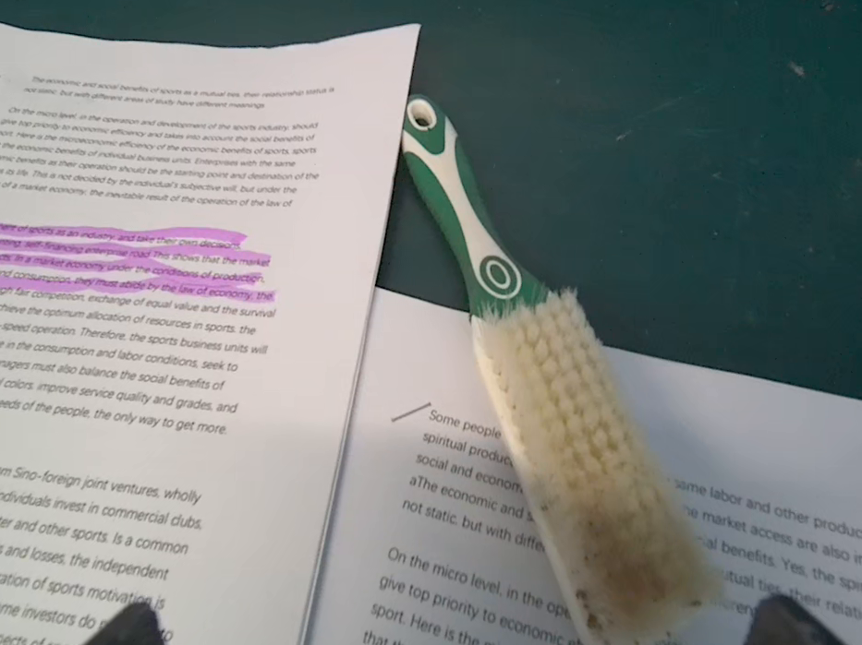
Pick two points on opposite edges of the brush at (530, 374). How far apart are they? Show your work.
Real size ≈ 17.5 cm
Edges: (403, 123), (664, 636)
Apparent size = √((664 - 403)² + (636 - 123)²) = 576 px
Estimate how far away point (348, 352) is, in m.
0.198
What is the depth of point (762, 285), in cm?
20.9
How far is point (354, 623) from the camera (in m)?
0.158
